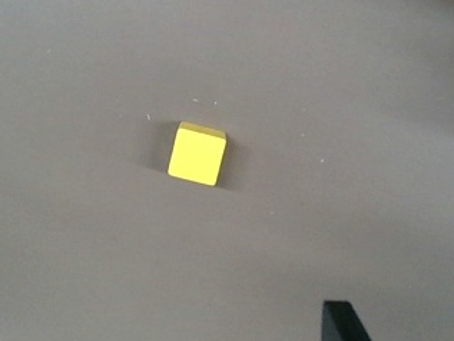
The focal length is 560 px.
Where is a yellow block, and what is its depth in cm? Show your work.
Position in the image: (199, 146)
Endpoints: (191, 179), (204, 128)
Size in pixels = sqrt((204 - 191)**2 + (179 - 128)**2) = 53 px
Actual size ~ 5.3 cm
Depth = focal length * actual size / size in pixels = 560 * 5.3 / 53 = 56.0 cm
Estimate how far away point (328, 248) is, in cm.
60.8
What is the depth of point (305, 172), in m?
0.60
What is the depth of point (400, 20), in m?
0.57
